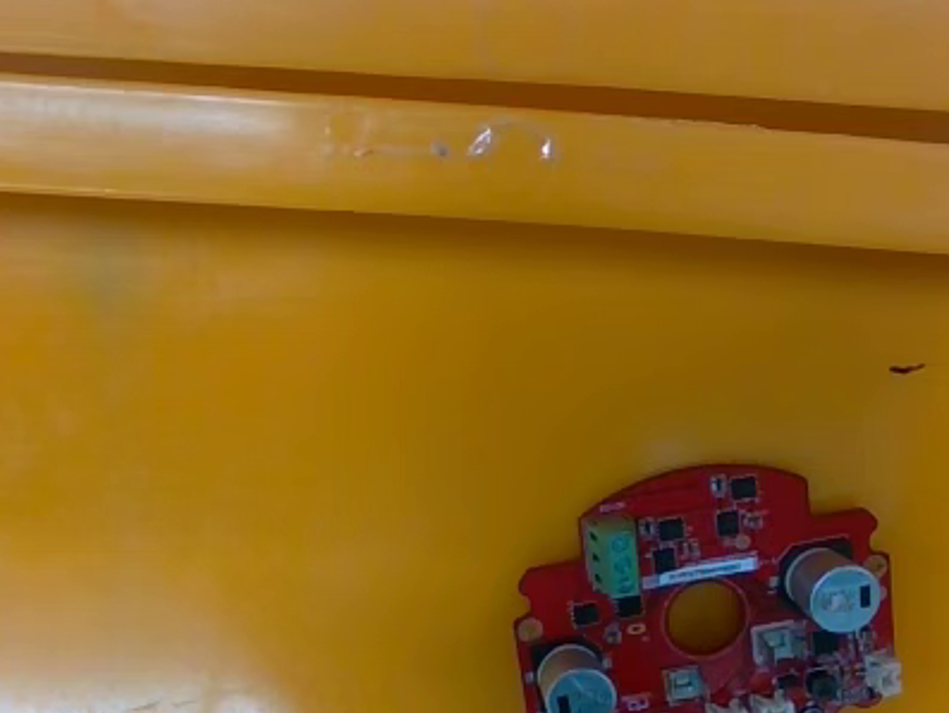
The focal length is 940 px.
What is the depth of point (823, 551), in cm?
21.9
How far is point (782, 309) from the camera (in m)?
0.207
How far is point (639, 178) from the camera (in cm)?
13.1
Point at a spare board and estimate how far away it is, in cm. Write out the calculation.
Position in the image: (706, 637)
Endpoints: (521, 657), (889, 623)
Apparent size = sqrt((889 - 521)^2 + (657 - 623)^2) = 370 px
Real size ≈ 9.0 cm
Distance = focal length * real size / apparent size = 940 * 9.0 / 370 = 22.9 cm
